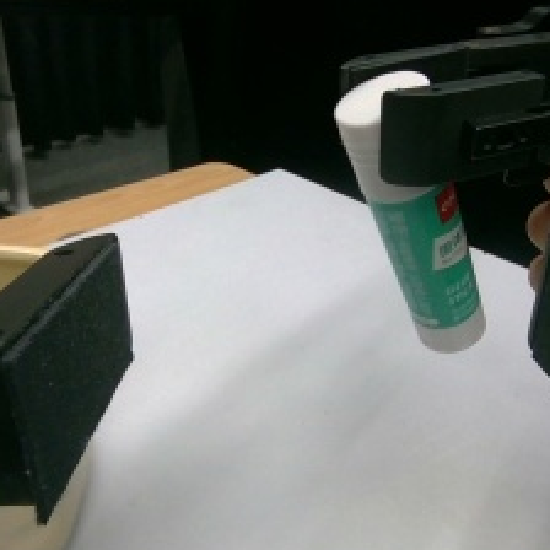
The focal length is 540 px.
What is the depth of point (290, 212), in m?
0.53
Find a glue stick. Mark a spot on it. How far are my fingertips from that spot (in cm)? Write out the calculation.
Where the fingertips would meet: pixel (342, 297), depth ≈ 11.2 cm
Glue stick: pixel (416, 212), depth ≈ 15.4 cm
Forward = object depth - fingertip depth = 15.4 - 11.2 = 4.2 cm
Right of the fingertips ≈ 2.5 cm
Down from the fingertips ≈ -2.4 cm
Total distance = sqrt(forward^2 + right^2 + down^2) = sqrt(4.2^2 + 2.5^2 + (-2.4)^2) = 5.4 cm
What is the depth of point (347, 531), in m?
0.24
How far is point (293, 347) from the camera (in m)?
0.35
